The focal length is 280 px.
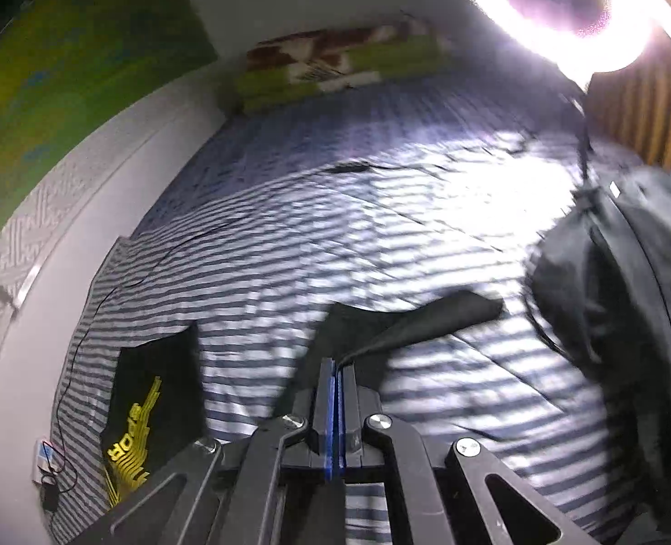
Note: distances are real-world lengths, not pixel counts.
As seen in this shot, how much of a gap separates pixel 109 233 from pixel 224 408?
720 millimetres

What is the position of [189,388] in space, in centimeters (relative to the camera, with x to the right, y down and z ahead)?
(-18.4, 14.2, 29.6)

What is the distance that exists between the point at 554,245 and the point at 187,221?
67.0 cm

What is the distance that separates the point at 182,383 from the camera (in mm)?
304

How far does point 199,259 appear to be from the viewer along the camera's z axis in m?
0.457

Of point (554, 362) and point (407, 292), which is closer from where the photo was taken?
point (554, 362)

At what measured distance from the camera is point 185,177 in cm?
83.6

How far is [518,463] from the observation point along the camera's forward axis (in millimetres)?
150

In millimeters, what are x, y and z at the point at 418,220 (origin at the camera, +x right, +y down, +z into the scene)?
(106, -68, 347)

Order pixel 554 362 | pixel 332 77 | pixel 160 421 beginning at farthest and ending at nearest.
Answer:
pixel 332 77
pixel 160 421
pixel 554 362

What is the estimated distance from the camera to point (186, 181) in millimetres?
797

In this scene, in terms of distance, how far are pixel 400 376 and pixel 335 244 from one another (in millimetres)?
192

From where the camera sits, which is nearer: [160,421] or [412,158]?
[160,421]

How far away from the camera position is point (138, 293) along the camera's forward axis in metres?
0.471

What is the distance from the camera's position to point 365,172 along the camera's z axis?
45.3cm

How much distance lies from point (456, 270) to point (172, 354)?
0.383 meters

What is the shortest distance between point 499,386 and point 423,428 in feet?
0.243

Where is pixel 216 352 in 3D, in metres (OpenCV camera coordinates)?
(-0.148, 0.097, 0.319)

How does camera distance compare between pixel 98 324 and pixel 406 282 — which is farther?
pixel 98 324

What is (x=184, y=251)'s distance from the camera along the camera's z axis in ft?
1.627

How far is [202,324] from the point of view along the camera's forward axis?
35.7cm

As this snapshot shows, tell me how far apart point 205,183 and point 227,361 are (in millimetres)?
592

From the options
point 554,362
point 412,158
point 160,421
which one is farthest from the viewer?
point 412,158
